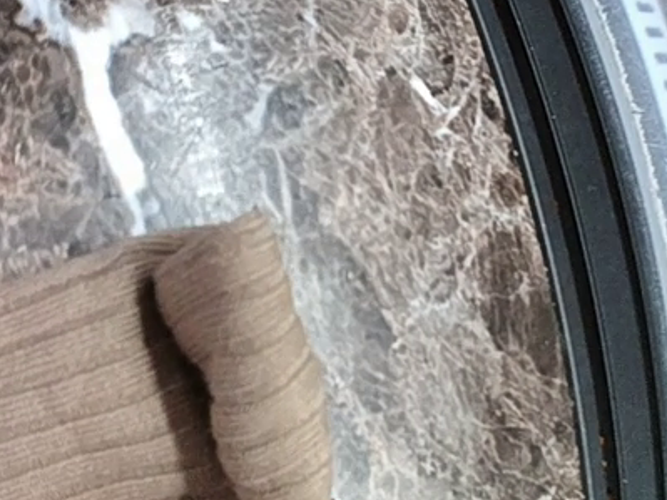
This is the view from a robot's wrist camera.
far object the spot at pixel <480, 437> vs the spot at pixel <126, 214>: The spot at pixel <480, 437>
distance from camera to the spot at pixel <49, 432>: 7.7 cm
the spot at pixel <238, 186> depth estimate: 10.3 cm
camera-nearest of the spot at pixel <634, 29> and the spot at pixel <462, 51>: The spot at pixel <462, 51>
